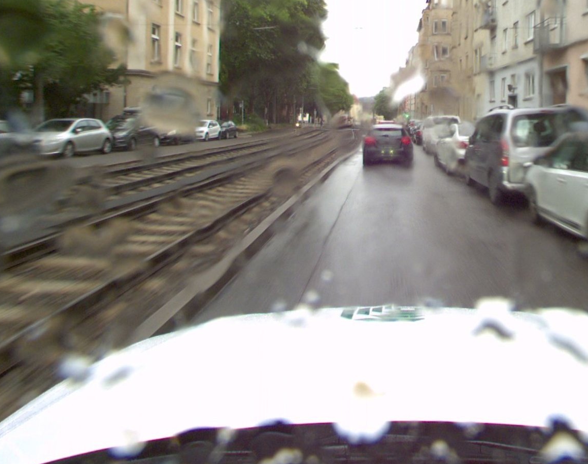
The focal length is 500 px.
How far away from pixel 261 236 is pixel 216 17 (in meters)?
45.4

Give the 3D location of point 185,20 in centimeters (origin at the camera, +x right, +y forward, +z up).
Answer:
(-883, 3998, 1697)

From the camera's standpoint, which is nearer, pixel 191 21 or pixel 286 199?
pixel 286 199

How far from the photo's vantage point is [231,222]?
317 inches

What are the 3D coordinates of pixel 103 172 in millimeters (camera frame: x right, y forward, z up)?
(-4973, 14335, 1672)

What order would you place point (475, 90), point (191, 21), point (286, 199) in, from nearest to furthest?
point (286, 199), point (475, 90), point (191, 21)

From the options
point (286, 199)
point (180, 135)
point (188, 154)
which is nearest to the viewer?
point (286, 199)

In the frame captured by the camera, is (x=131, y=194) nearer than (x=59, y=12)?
Yes

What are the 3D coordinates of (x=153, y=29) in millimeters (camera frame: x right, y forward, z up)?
(-10053, 36002, 14479)

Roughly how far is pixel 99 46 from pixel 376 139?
578 inches

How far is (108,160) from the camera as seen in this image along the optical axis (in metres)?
18.5

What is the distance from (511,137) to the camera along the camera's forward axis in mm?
8130

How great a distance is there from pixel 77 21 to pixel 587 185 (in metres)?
23.4

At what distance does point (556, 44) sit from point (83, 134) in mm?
18400

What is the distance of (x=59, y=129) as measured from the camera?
63.9ft

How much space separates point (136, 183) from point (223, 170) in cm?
354

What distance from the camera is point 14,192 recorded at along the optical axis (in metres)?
10.4

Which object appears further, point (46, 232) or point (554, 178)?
point (46, 232)

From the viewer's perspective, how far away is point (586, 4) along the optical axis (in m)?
14.3

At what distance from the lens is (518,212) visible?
803cm

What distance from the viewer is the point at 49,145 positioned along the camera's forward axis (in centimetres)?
1915

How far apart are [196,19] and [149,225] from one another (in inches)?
1562

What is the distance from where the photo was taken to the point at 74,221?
7.94m
